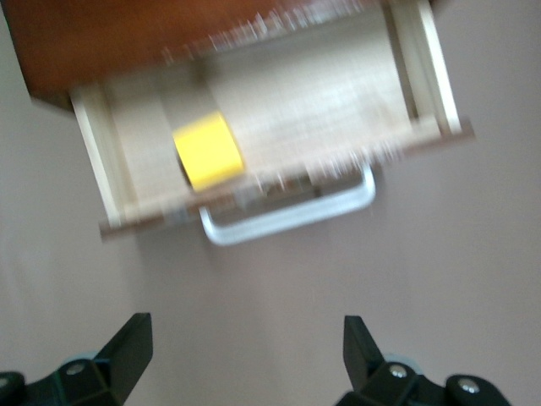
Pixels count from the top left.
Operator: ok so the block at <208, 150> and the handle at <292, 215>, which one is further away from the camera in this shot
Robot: handle
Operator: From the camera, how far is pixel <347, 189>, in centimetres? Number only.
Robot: 45.3
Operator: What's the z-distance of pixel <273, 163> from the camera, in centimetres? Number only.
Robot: 34.0
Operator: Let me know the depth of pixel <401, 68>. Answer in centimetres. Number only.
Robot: 33.2
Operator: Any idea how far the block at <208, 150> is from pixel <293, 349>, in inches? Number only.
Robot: 12.7
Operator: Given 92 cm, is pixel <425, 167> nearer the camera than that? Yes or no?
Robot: Yes
